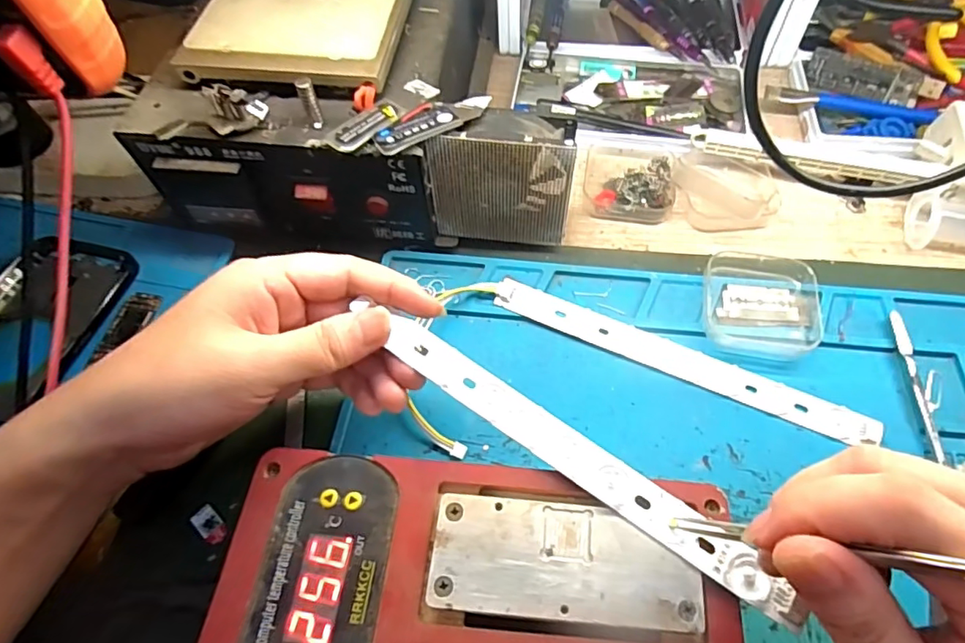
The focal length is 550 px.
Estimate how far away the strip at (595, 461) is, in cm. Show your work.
Edges: (389, 331), (806, 614)
True size ~ 20.5 cm
Size in pixels = sqrt((806 - 389)**2 + (614 - 331)**2) = 504 px
Depth = focal length * true size / size in pixels = 550 * 20.5 / 504 = 22.4 cm
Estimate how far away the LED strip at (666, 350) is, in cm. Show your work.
Edges: (495, 291), (881, 439)
True size ~ 23.3 cm
Size in pixels = sqrt((881 - 495)**2 + (439 - 291)**2) = 413 px
Depth = focal length * true size / size in pixels = 550 * 23.3 / 413 = 31.0 cm
